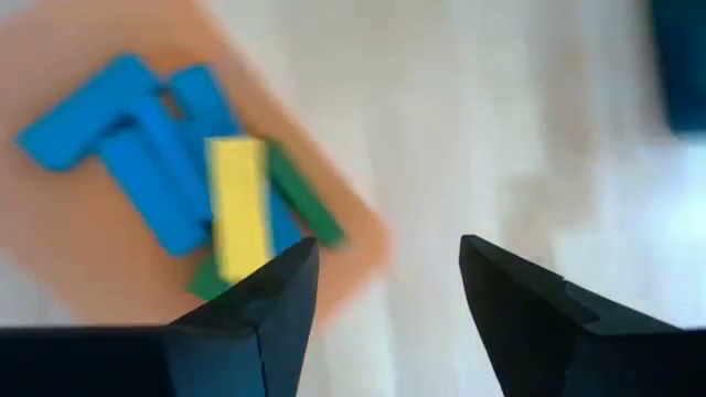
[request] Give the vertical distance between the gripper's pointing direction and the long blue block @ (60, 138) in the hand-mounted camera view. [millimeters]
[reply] up 19
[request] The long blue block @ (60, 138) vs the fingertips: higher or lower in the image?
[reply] Higher
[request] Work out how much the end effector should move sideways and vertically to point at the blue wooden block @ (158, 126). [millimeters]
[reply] left 115 and up 24
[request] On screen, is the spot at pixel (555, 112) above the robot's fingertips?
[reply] Yes
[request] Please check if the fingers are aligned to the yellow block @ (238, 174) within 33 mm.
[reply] No
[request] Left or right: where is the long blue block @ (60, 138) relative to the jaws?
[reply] left
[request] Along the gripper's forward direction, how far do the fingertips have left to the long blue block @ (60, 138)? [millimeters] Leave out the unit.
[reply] 87
